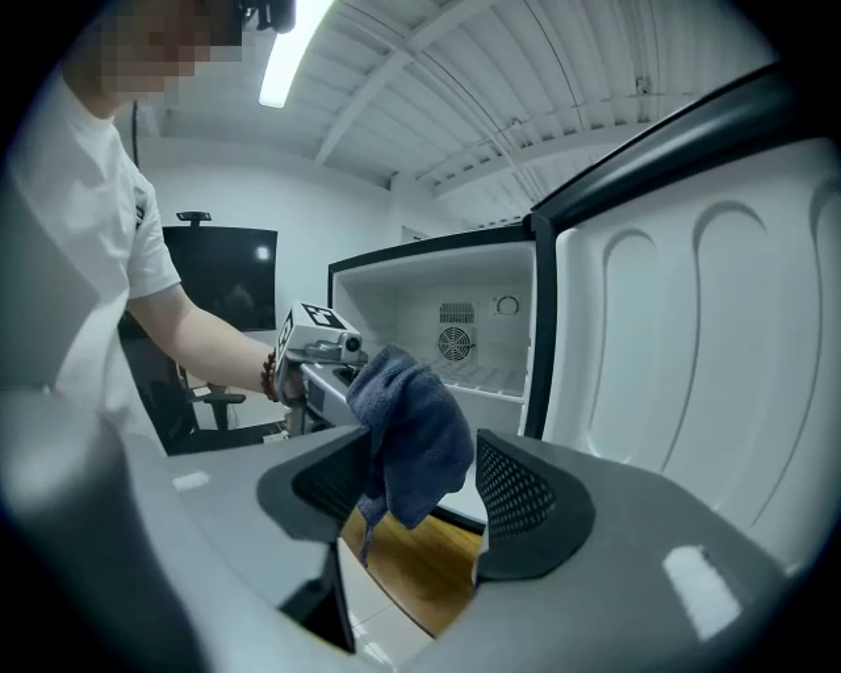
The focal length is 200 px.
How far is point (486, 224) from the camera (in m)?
3.50
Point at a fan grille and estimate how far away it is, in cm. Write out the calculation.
Location: (454, 342)
Edges: (438, 344), (471, 344)
Apparent size = 471 - 438 = 33 px
Physical size ≈ 8.1 cm
Distance from the camera = focal length × physical size / apparent size = 200 × 8.1 / 33 = 49.1 cm
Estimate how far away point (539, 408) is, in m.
0.15
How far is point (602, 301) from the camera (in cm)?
10.5
